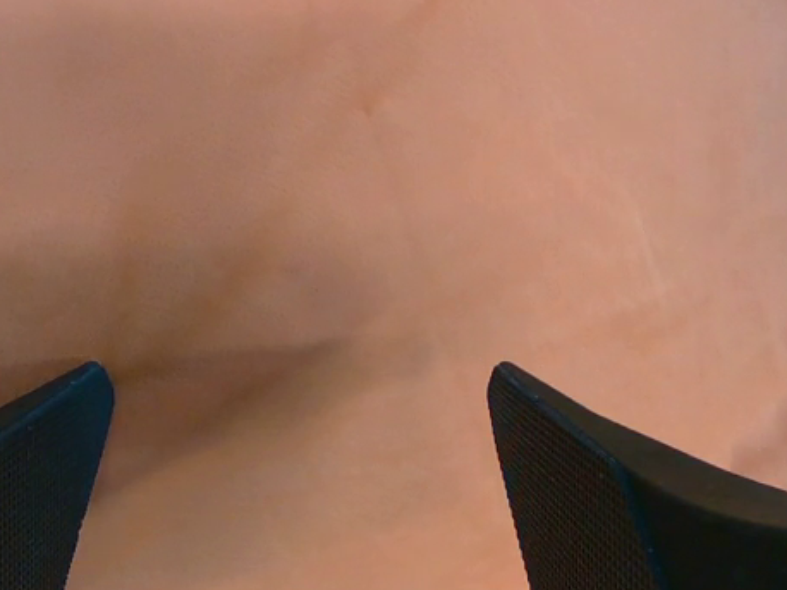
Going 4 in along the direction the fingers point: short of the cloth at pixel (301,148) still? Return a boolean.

false

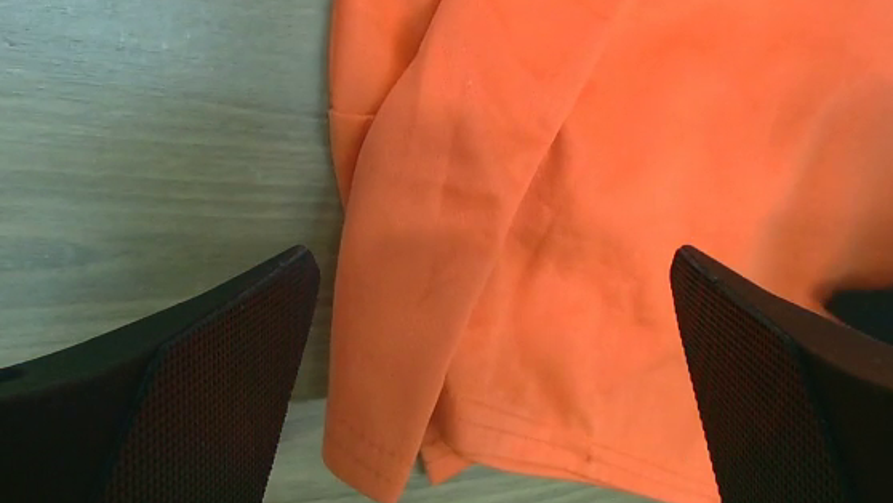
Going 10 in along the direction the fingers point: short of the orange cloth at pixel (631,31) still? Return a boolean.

false

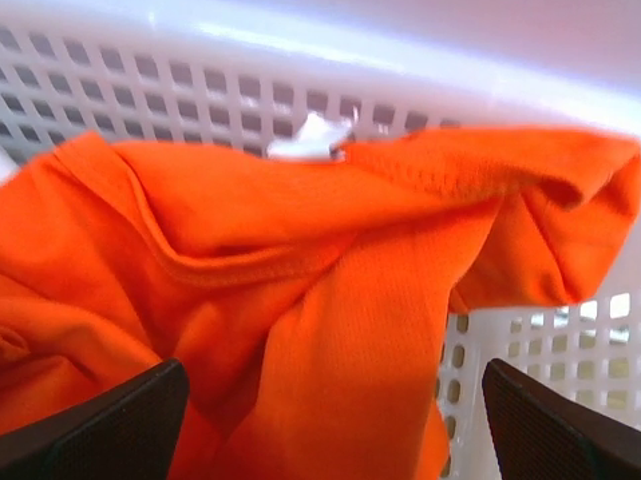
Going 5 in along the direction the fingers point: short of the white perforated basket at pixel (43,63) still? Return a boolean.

false

